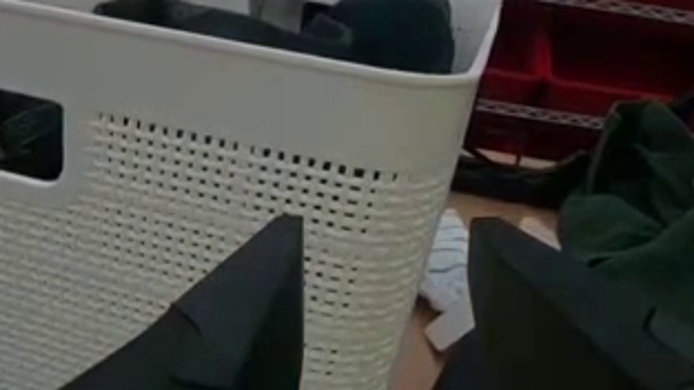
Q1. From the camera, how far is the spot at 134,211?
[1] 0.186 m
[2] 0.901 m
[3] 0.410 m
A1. [1]

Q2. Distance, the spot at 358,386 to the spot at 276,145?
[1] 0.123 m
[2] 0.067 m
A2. [2]

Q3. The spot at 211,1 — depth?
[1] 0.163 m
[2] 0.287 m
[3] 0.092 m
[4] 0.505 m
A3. [4]

